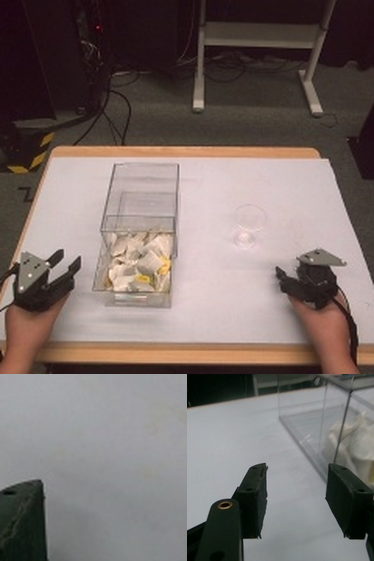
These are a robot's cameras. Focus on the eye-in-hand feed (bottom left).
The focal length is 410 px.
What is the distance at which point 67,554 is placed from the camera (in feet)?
0.366

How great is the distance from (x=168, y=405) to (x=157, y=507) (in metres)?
0.040

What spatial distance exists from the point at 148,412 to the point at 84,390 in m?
0.024

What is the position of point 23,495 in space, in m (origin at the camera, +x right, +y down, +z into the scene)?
(-0.014, 0.006, 0.087)

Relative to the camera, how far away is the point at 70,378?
14.7cm

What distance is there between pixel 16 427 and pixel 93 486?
0.109ft

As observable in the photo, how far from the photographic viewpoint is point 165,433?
13.4cm

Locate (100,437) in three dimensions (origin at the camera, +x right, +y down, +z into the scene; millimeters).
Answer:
(3, -10, 133)

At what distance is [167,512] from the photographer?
11.8cm

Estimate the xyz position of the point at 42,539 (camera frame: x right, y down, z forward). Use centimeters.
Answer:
(-1.2, 1.7, 9.5)

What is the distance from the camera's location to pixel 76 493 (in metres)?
0.122

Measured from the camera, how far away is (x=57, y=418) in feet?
0.451

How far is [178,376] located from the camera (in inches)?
5.83

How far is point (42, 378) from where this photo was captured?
14.7cm

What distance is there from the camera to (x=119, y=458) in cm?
12.9
